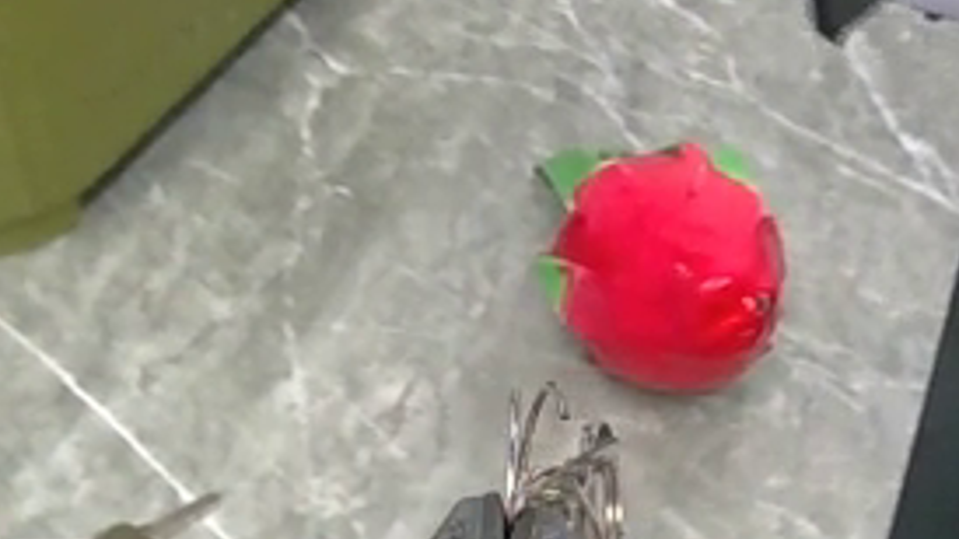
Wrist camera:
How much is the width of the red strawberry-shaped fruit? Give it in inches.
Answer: Approx. 3.6 in.
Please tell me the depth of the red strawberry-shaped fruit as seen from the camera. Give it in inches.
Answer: Approx. 19.8 in.
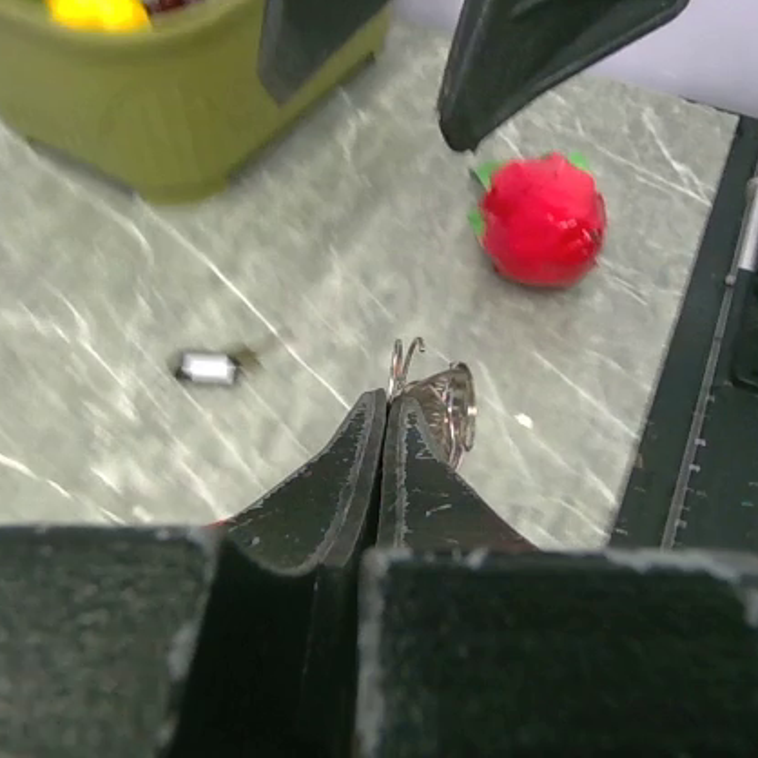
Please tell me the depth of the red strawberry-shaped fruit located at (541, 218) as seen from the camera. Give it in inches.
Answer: Approx. 18.4 in.
